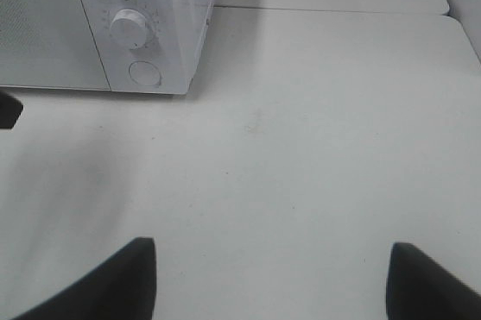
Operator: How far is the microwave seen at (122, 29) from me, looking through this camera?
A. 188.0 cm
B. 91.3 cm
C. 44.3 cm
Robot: C
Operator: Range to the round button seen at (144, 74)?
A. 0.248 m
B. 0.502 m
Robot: B
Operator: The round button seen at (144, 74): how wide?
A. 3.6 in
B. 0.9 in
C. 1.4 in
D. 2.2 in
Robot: C
